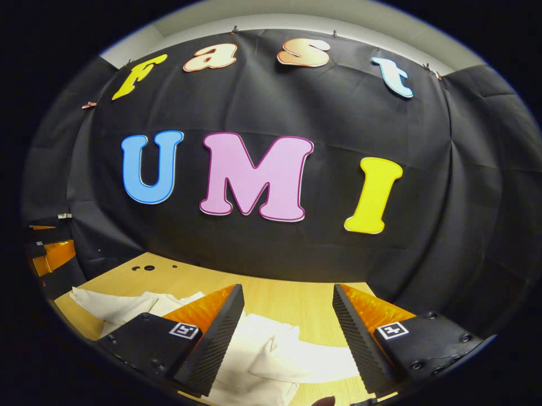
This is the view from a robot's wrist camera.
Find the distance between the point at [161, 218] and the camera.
About 25.4 inches from the camera.

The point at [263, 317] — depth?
The point at [263, 317] sits about 17.4 inches away.

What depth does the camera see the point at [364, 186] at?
Maybe 22.6 inches.

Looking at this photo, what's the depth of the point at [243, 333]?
14.1 inches from the camera.

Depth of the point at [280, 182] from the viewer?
I'd say 22.8 inches.

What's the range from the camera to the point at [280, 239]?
It's 25.3 inches away.

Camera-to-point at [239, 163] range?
Depth: 22.4 inches.

